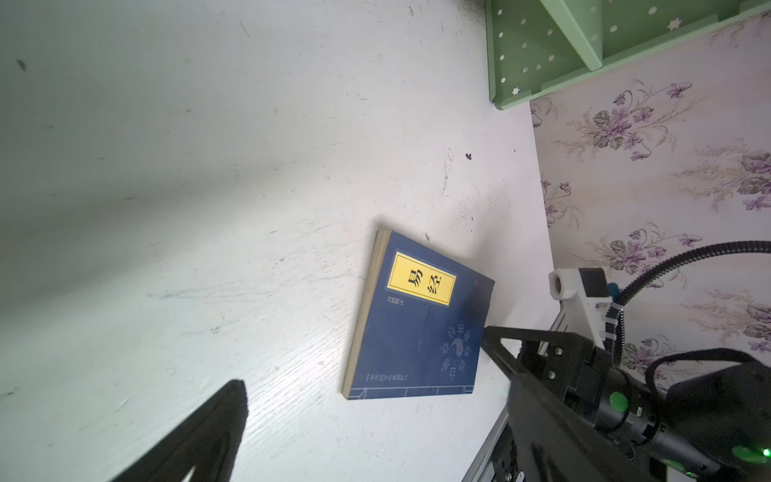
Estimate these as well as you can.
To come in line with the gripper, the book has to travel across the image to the left.
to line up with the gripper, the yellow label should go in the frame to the left.
